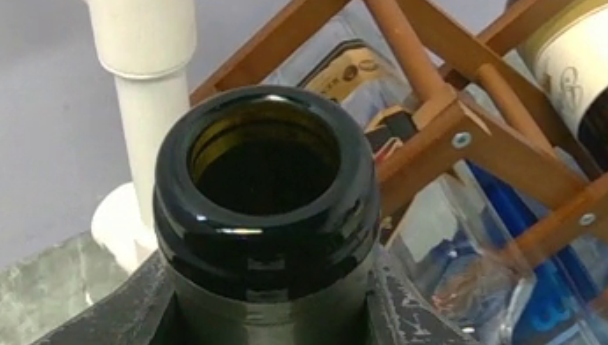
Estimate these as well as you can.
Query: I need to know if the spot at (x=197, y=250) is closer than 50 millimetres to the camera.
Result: no
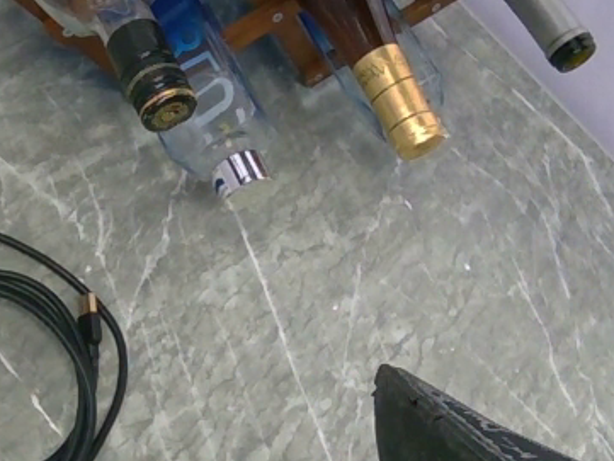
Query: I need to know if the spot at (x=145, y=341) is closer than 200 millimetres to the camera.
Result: no
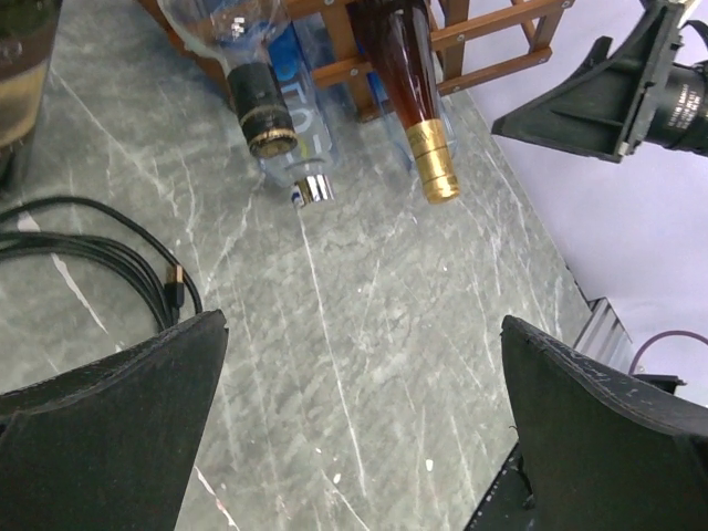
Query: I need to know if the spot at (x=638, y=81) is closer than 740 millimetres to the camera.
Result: yes
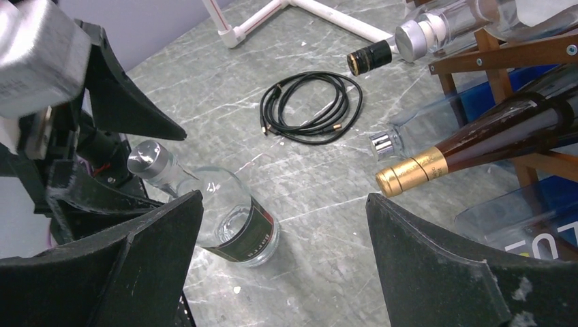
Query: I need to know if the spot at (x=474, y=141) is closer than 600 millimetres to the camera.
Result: yes
